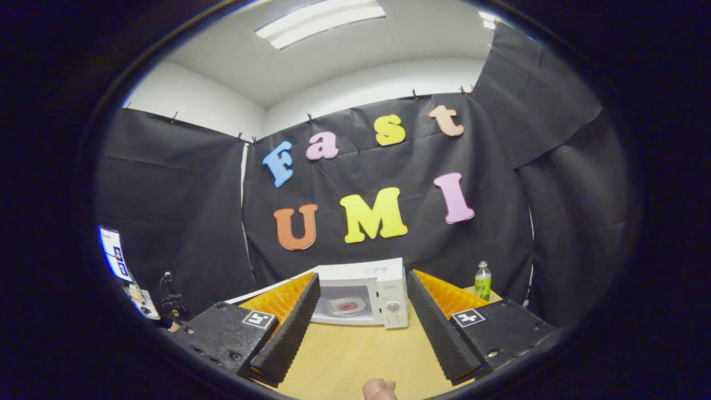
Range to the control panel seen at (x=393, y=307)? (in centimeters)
45.6 cm from the camera.

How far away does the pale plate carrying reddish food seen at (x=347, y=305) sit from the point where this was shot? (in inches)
The pale plate carrying reddish food seen at (x=347, y=305) sits about 22.8 in away.

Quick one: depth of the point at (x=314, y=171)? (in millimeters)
It's roughly 1075 mm from the lens.

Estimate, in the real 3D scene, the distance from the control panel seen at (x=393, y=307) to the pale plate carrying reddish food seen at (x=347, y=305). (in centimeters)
About 21.0 cm, straight-line.

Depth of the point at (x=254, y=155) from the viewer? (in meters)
It's about 1.158 m away.

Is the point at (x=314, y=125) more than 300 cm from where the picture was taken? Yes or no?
no

